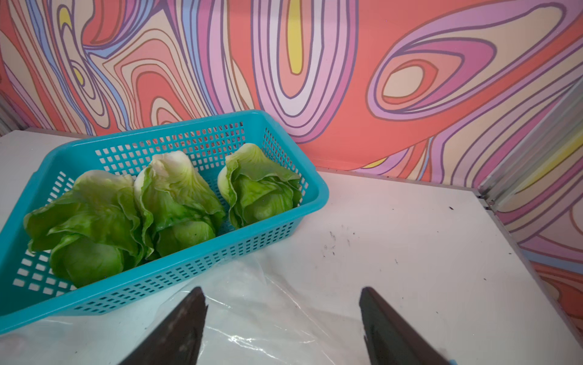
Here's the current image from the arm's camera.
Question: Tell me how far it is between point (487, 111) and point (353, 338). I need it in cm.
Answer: Roughly 43.2 cm

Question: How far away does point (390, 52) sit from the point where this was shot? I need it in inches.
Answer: Roughly 13.6 in

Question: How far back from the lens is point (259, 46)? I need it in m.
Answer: Roughly 0.369 m

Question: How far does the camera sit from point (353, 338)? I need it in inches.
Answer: Roughly 9.9 in

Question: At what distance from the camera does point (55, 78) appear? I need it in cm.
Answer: Roughly 46.4 cm

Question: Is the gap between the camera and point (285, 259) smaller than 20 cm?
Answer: No

